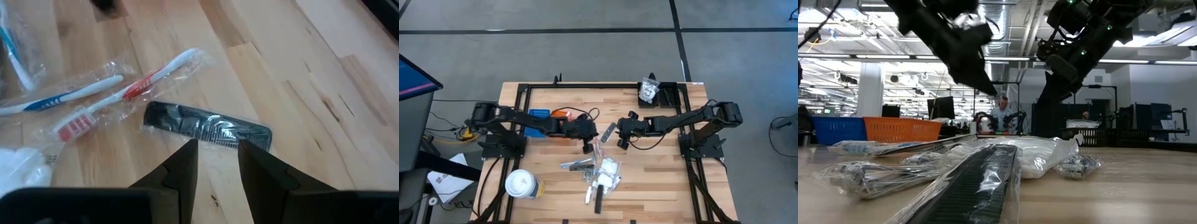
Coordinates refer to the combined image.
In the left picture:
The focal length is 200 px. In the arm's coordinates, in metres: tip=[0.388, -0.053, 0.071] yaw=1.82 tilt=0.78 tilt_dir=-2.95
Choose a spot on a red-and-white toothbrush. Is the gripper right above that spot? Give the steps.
Red-and-white toothbrush: pixel (125, 93)
Going straight down, the gripper lands at: (205, 170)
Gap right in the picture ≈ -0.082 m
Gap up in the picture ≈ 0.075 m
Picture right, in the arm's axes = (cos(yaw), sin(yaw)) = (cos(1.82), sin(1.82)) = (-0.247, 0.969)
Picture up, in the arm's axes = (-sin(yaw), cos(yaw)) = (-0.969, -0.247)
Move = gap right × picture right + gap up × picture up = -0.082 × (-0.247, 0.969) + 0.075 × (-0.969, -0.247) = (-0.052, -0.098) m
Target = tip + move = (0.388, -0.053) + (-0.052, -0.098) = (0.336, -0.151) m
Length of the move = √((-0.052)² + (-0.098)²) = 0.111 m
Lined up (within 0.02 m)? 0.111 ≥ 0.02, so no
